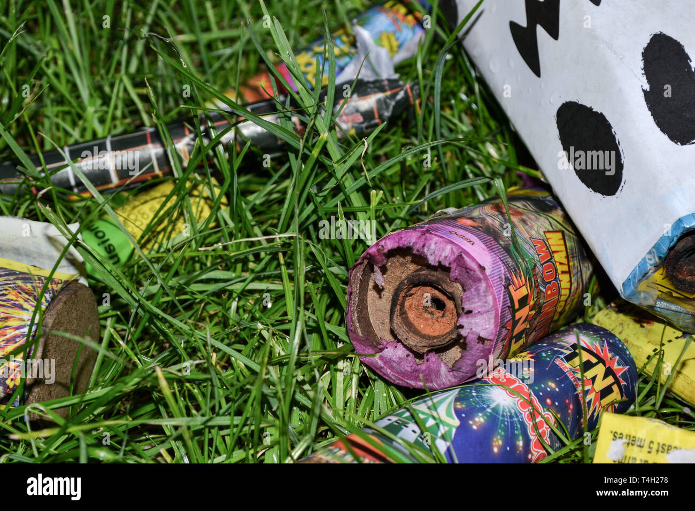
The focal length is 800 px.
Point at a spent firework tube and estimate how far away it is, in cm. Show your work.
Pixel: (507, 404)
Edges: (303, 460), (634, 365)
Apparent size = √((634 - 303)² + (460 - 365)²) = 344 px
Physical size ≈ 10.8 cm
Distance from the camera = focal length · physical size / apparent size = 800 · 10.8 / 344 = 25.1 cm
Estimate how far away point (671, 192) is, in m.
0.245
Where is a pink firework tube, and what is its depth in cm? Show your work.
Pixel: (466, 289)
Edges: (352, 341), (579, 239)
Apparent size = √((579 - 352)² + (341 - 239)²) = 249 px
Physical size ≈ 7.9 cm
Distance from the camera = focal length · physical size / apparent size = 800 · 7.9 / 249 = 25.4 cm
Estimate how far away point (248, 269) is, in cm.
30.9
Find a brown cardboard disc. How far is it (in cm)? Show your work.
Pixel: (65, 349)
Edges: (43, 420), (82, 285)
Apparent size = √((82 - 43)² + (420 - 285)²) = 141 px
Physical size ≈ 4.7 cm
Distance from the camera = focal length · physical size / apparent size = 800 · 4.7 / 141 = 26.7 cm
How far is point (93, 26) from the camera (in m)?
0.377
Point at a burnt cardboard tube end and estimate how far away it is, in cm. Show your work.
Pixel: (425, 311)
Edges: (423, 353), (426, 269)
Apparent size = √((426 - 423)² + (353 - 269)²) = 84 px
Physical size ≈ 2.7 cm
Distance from the camera = focal length · physical size / apparent size = 800 · 2.7 / 84 = 25.7 cm
